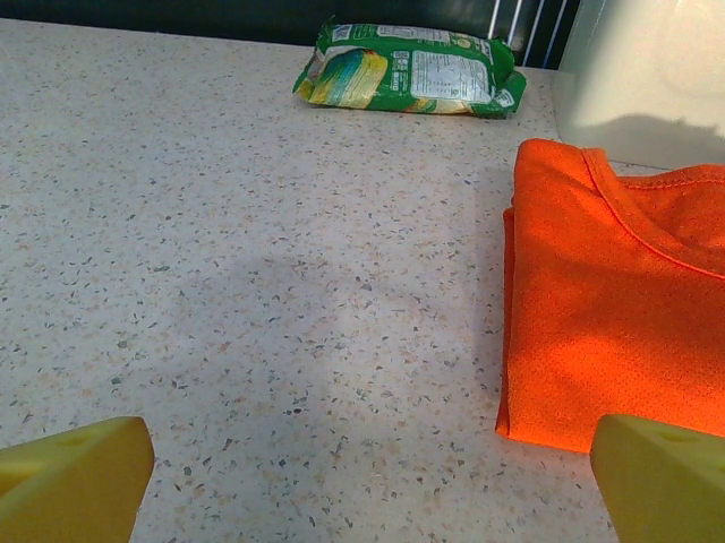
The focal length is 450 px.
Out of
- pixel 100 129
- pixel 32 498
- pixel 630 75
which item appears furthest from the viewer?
pixel 100 129

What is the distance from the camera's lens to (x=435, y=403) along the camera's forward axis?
17.6 cm

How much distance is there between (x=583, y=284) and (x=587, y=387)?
43 millimetres

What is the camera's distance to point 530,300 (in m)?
0.17

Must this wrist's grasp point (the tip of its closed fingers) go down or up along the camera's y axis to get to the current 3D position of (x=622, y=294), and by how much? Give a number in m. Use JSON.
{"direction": "up", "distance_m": 0.027}

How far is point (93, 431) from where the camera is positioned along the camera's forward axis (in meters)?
0.08

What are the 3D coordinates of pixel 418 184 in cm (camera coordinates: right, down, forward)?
(3.3, -5.6, 27.1)

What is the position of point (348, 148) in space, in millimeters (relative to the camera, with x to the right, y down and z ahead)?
(-11, -85, 295)

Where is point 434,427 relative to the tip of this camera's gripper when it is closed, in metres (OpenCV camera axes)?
(0.025, 0.023, 0.076)

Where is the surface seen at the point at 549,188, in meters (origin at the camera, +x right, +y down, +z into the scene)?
(0.087, -0.041, 0.208)

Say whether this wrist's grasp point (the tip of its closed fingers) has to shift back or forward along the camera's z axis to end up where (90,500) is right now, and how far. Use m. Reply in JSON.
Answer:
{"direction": "back", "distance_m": 0.018}

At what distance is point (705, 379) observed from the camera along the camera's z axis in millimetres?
151

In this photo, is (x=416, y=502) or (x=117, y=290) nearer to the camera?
(x=416, y=502)

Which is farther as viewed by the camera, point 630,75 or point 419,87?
point 419,87

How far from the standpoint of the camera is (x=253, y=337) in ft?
0.63

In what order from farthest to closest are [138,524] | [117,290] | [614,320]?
[117,290] > [614,320] > [138,524]

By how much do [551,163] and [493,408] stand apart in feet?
0.40

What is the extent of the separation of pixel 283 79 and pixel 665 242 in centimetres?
29.6

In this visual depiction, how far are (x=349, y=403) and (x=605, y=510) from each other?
9.7 centimetres

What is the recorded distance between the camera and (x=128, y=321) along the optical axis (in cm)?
19.6

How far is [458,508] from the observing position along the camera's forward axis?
0.15 meters

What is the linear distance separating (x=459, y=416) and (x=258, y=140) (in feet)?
0.72

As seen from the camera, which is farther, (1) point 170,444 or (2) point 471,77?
(2) point 471,77

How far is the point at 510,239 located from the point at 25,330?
0.23 meters

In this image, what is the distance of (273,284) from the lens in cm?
21.4

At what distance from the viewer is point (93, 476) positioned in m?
0.08

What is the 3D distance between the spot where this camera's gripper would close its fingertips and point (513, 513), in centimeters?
8.9
